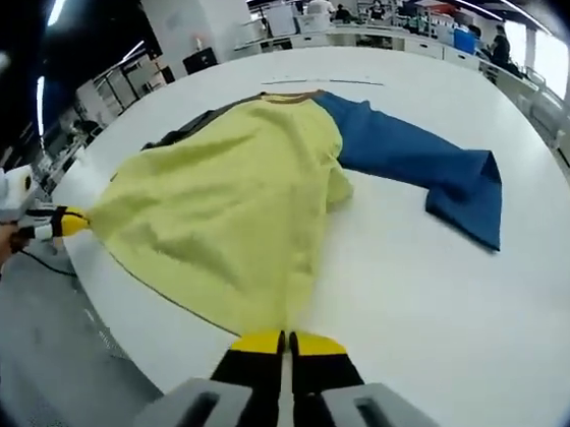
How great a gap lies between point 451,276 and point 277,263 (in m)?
0.137

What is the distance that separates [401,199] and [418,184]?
0.103 ft

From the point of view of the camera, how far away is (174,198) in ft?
0.717

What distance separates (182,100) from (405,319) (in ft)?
2.713

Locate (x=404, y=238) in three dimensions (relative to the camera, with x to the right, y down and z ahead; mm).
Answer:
(97, 19, 154)

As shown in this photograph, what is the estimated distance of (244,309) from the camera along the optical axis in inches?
5.37

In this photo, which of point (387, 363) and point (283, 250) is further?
point (283, 250)

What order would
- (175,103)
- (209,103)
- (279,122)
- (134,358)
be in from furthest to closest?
(175,103) → (209,103) → (279,122) → (134,358)

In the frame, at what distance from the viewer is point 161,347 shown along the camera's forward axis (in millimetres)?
135

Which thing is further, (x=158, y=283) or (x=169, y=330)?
(x=158, y=283)

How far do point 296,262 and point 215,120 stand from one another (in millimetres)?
333

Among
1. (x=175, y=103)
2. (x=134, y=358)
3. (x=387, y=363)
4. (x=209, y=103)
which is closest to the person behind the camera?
(x=387, y=363)

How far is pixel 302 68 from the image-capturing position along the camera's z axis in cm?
52.4

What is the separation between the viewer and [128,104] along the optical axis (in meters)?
4.170

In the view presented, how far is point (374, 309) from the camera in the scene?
126mm

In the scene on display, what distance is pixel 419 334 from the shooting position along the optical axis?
4.18 inches

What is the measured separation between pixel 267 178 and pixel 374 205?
0.106 metres

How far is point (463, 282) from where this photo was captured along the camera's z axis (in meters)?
0.117

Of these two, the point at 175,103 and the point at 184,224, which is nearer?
the point at 184,224

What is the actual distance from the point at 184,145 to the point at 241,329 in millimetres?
238

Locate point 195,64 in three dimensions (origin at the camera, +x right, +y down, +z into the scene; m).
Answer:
(-1.048, -1.819, 1.960)

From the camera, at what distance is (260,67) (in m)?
0.656

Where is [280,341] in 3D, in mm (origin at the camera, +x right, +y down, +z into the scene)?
(-2, 62, 91)
